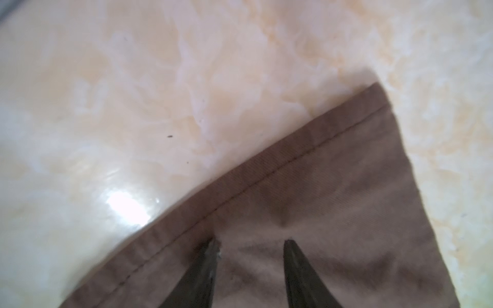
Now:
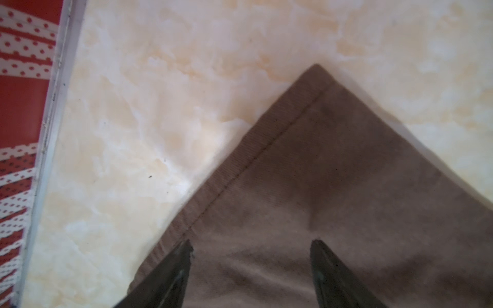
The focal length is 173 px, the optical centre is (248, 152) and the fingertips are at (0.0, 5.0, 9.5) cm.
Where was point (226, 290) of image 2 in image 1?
[232, 290]
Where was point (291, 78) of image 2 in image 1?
[353, 86]
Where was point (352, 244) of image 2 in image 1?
[355, 241]
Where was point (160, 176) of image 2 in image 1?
[184, 140]
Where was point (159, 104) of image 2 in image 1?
[221, 52]
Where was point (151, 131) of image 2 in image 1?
[196, 79]
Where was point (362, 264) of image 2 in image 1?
[356, 259]
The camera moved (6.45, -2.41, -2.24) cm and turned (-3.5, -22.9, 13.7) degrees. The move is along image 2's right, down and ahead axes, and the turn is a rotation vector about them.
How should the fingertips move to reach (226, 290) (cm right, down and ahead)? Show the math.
Same point in image 1: (232, 290)
Lens distortion: small
Corrected for the turn = (232, 290) rotated by (3.5, 22.9, -13.7) degrees = (336, 275)
Disparity in x = 336 - 226 = 110 px
Pixels from centre = 336 - 248 = 88 px
Depth = (focal length * move right - pixels from centre * move ahead) / disparity = (173 * 6.45 - 88 * (-2.24)) / 110 = (1115.85 - (-197.12)) / 110 = 1312.97 / 110 = 11.9 cm
Right of the camera ≈ -1.5 cm
Down from the camera ≈ 8.9 cm
Offset = (right, down, depth) - fingertips = (-1.5, 8.9, 11.9) - (0.0, 5.0, 9.5) = (-1.5, 3.9, 2.4) cm
Between the fingers? no
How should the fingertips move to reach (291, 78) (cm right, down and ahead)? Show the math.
Same point in image 1: (353, 86)
Lens distortion: small
Corrected for the turn = (353, 86) rotated by (3.5, 22.9, -13.7) degrees = (460, -3)
Disparity in x = 460 - 291 = 169 px
Pixels from centre = 460 - 248 = 212 px
Depth = (focal length * move right - pixels from centre * move ahead) / disparity = (173 * 6.45 - 212 * (-2.24)) / 169 = (1115.85 - (-474.88)) / 169 = 1590.73 / 169 = 9.4 cm
Right of the camera ≈ 2.3 cm
Down from the camera ≈ -3.8 cm
Offset = (right, down, depth) - fingertips = (2.3, -3.8, 9.4) - (0.0, 5.0, 9.5) = (2.3, -8.8, -0.1) cm
Between the fingers? no
